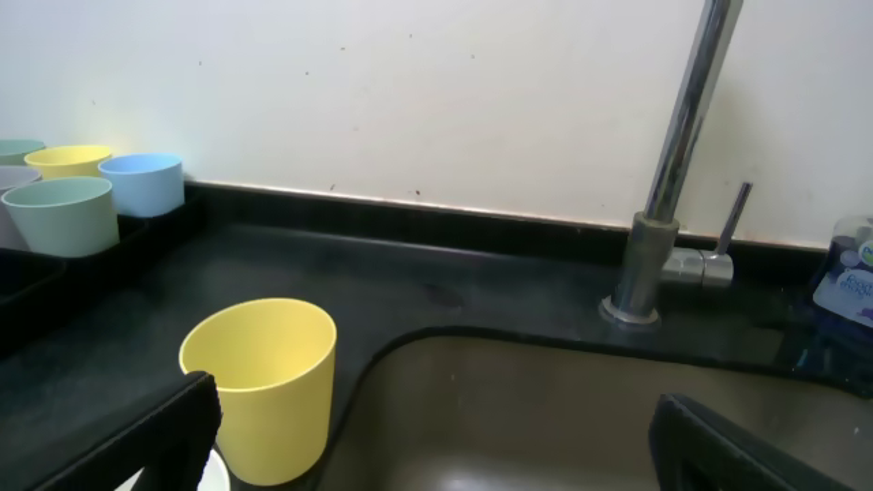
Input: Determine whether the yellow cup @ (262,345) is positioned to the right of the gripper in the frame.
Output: no
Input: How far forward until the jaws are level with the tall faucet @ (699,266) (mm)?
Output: roughly 253 mm
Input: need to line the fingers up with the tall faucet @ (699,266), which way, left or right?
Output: right
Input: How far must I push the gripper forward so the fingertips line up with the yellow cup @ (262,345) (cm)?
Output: roughly 11.8 cm
